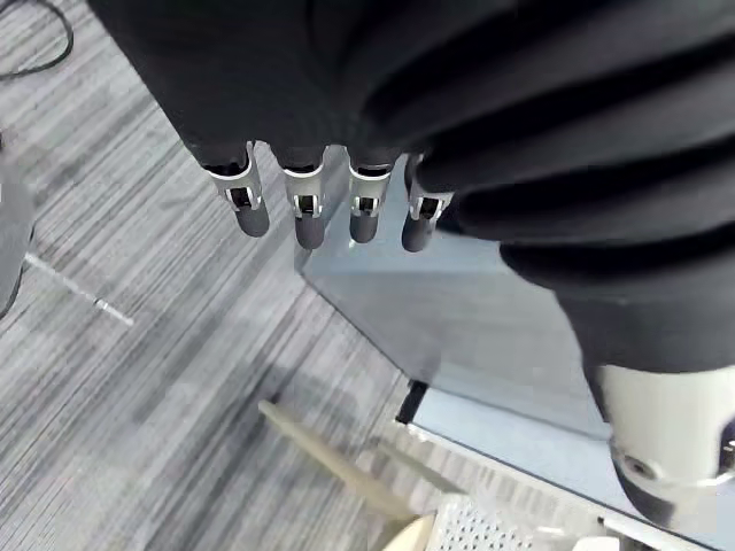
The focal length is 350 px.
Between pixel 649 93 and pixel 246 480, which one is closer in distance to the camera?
pixel 649 93

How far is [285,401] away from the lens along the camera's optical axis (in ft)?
2.564

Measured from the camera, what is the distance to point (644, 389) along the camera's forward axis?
5.17 inches

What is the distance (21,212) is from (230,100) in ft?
2.094

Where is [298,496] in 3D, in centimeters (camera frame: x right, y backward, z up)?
(-18.4, -81.2, -48.7)

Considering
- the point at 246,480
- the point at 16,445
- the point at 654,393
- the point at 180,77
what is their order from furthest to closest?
the point at 246,480, the point at 16,445, the point at 654,393, the point at 180,77

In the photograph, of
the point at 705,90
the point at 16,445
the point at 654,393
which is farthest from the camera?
the point at 16,445

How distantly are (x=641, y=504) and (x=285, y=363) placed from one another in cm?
68.6

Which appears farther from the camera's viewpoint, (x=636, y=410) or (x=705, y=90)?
(x=636, y=410)

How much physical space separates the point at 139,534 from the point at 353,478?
40.0 centimetres

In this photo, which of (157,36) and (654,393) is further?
(654,393)

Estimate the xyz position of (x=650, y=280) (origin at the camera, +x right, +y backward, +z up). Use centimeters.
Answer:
(6.4, -8.1, 0.2)

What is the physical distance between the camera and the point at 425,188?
0.278 feet

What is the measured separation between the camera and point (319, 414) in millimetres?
830

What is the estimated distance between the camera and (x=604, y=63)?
0.048m

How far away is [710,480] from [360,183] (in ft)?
0.679

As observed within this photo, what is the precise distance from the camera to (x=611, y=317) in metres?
0.113

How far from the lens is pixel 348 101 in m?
0.075

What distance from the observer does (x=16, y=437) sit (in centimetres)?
52.5

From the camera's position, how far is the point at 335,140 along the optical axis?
9.1cm

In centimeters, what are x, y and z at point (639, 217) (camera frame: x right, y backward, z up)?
(4.6, -6.1, 1.2)

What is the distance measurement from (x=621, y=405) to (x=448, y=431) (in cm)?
86.5

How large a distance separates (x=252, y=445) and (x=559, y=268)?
0.802 meters
